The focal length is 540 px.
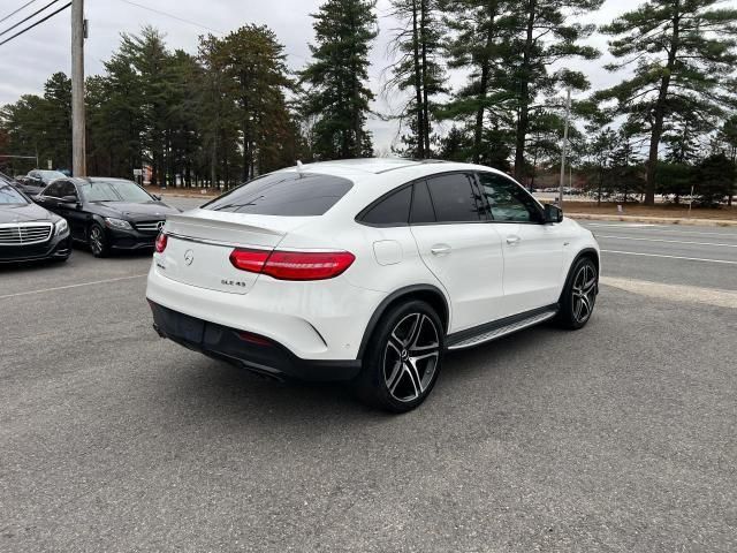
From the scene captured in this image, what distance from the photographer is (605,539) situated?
229cm

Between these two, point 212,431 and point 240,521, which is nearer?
point 240,521

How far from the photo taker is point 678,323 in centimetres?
581

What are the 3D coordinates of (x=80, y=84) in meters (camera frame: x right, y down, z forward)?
(-8.72, -5.79, 16.19)

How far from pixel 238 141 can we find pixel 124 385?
183 ft

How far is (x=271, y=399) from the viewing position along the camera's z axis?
3674 mm

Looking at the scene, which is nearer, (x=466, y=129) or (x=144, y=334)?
(x=144, y=334)

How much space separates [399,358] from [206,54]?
55.8 m

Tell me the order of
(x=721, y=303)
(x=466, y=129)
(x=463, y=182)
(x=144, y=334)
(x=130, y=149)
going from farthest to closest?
(x=130, y=149), (x=466, y=129), (x=721, y=303), (x=144, y=334), (x=463, y=182)

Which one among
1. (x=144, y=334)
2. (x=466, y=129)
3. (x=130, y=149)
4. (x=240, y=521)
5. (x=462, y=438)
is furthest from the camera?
(x=130, y=149)

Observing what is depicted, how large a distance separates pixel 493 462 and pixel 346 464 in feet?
2.61

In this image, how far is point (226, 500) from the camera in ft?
8.30

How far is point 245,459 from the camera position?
9.50 feet

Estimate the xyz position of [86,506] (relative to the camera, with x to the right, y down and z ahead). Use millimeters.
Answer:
(-1295, 1056, 2463)

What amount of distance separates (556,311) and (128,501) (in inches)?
156

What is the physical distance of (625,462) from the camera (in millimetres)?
2904

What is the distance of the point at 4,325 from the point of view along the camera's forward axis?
5359mm

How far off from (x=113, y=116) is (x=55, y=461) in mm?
71654

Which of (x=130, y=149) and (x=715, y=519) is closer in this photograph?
(x=715, y=519)

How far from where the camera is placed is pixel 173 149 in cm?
7000

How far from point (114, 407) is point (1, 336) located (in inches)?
90.2

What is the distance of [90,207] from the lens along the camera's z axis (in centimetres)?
1009

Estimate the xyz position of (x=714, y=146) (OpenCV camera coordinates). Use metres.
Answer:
(24.81, -9.29, 38.41)
